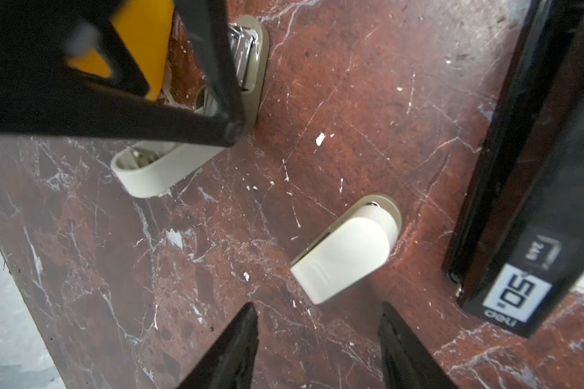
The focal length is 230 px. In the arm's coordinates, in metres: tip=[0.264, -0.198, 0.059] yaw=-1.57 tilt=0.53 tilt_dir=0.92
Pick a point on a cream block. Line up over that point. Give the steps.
Cream block: at (345, 256)
Where the gripper would land: (331, 291)
Gap right in the picture ≈ 0.008 m
Gap up in the picture ≈ 0.020 m
Picture right, in the arm's axes = (cos(yaw), sin(yaw)) = (cos(-1.57), sin(-1.57)) = (0.001, -1.000)
Picture up, in the arm's axes = (-sin(yaw), cos(yaw)) = (1.000, 0.001)
Move = gap right * picture right + gap up * picture up = 0.008 * (0.001, -1.000) + 0.020 * (1.000, 0.001) = (0.020, -0.008) m
Goal = tip + move = (0.264, -0.198) + (0.020, -0.008) = (0.284, -0.206) m
Length of the move = sqrt(0.020^2 + (-0.008)^2) = 0.022 m
Lined up before moving (within 0.02 m)? 0.022 >= 0.02, so no
